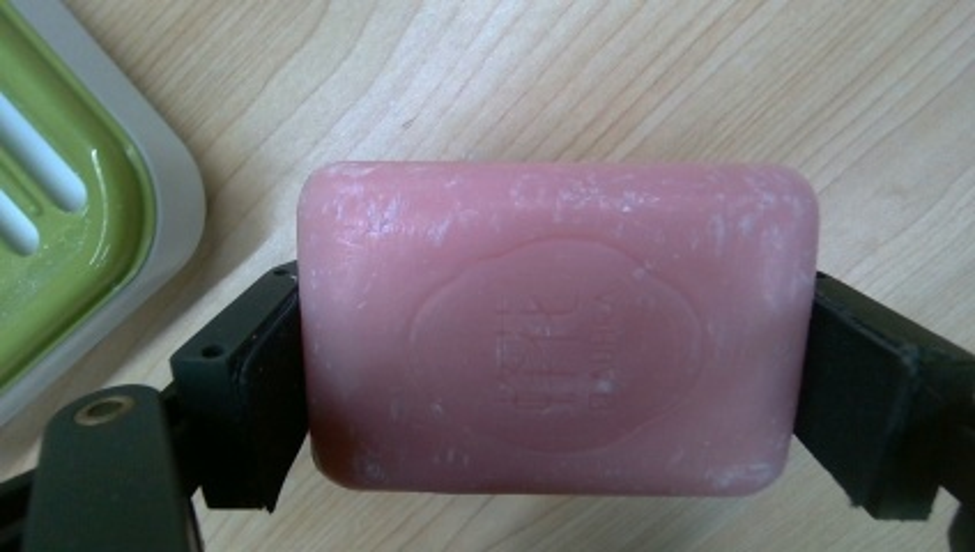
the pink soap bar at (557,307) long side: 0.070 m
